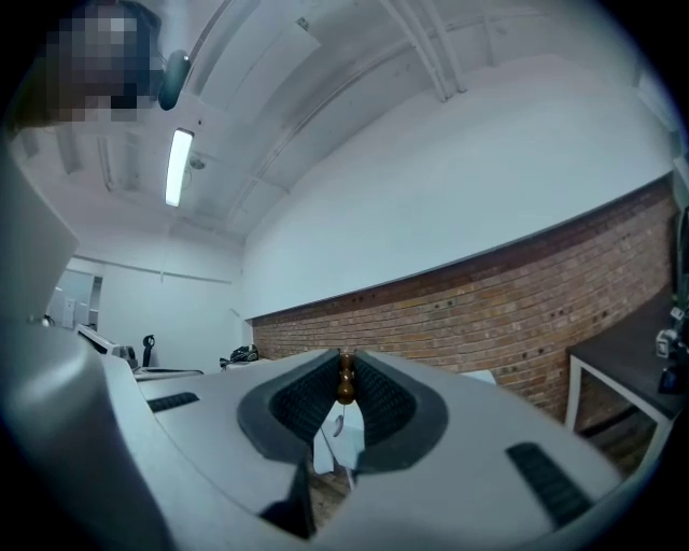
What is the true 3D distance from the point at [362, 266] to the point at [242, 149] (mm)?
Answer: 1976
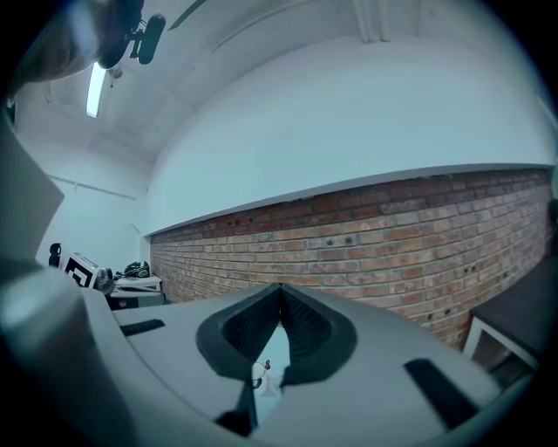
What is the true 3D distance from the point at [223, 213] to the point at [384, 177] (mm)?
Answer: 863
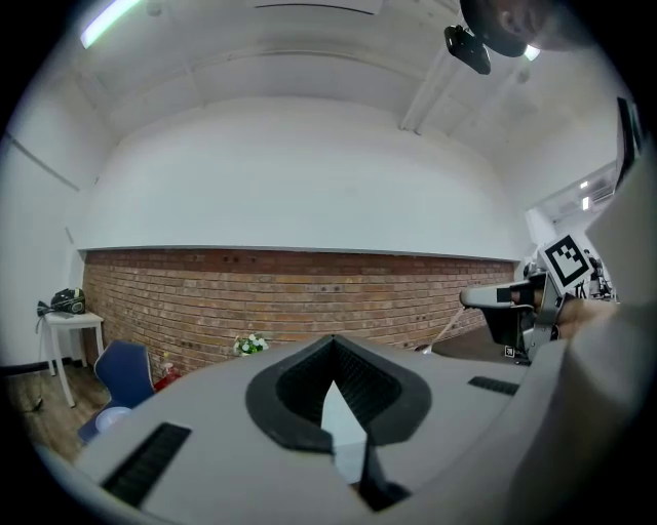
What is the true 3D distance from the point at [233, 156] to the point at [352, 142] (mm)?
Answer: 902
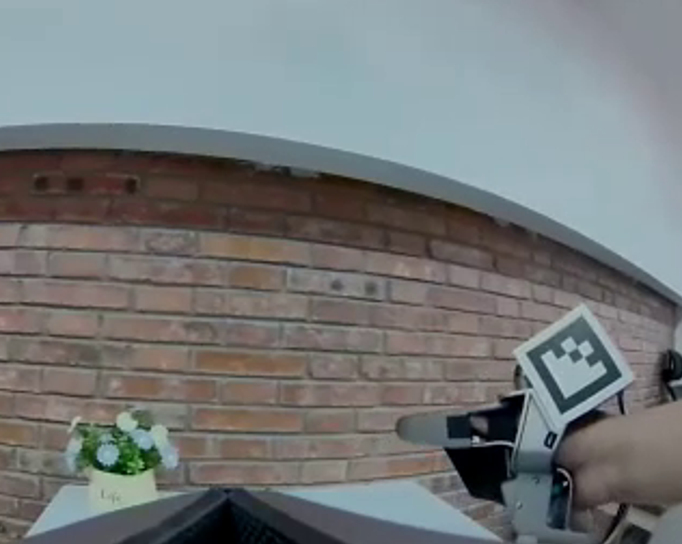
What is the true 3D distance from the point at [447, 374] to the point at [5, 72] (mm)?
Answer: 1149
